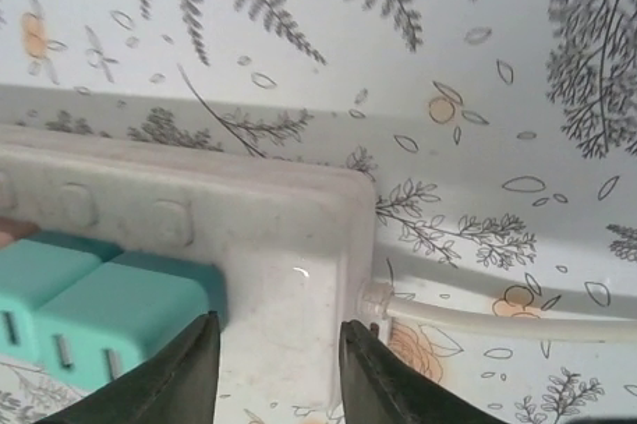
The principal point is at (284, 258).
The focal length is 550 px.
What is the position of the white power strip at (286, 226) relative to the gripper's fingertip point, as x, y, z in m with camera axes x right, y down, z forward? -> (0.002, -0.029, 0.012)
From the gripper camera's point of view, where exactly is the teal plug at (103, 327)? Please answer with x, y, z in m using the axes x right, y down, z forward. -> (-0.049, 0.018, 0.147)
